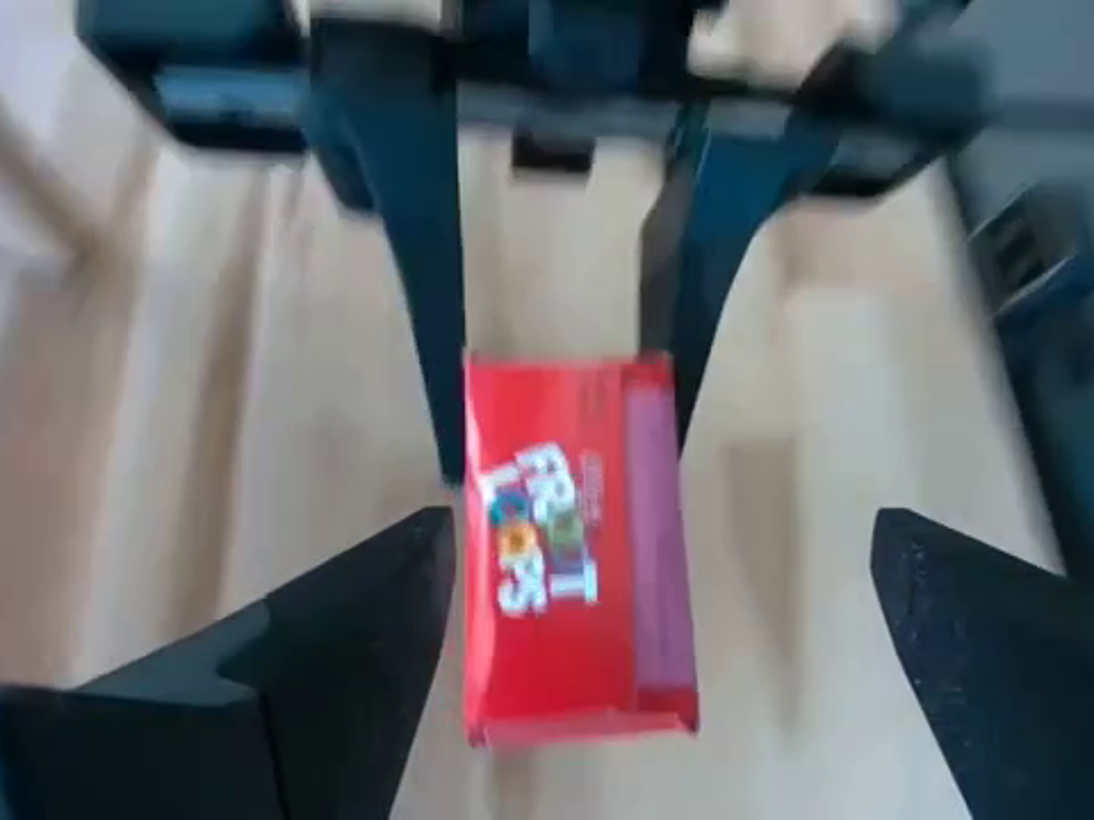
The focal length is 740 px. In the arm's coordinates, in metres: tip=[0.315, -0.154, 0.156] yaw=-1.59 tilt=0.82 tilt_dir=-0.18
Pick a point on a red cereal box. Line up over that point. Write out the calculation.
Red cereal box: pixel (580, 618)
Spot straight below the gripper: (650, 574)
Error right in the image ~ -0.012 m
Error up in the image ~ -0.007 m
Image right, in the arm's axes = (cos(yaw), sin(yaw)) = (cos(-1.59), sin(-1.59)) = (-0.019, -1.000)
Image up, in the arm's axes = (-sin(yaw), cos(yaw)) = (1.000, -0.019)
Move = error right * image right + error up * image up = -0.012 * (-0.019, -1.000) + (-0.007) * (1.000, -0.019) = (-0.007, 0.012) m
New position = tip + move = (0.315, -0.154) + (-0.007, 0.012) = (0.308, -0.142) m
Length of the move = sqrt((-0.007)**2 + 0.012**2) = 0.014 m
Lined up before the move (within 0.02 m)? 0.014 < 0.02, so yes
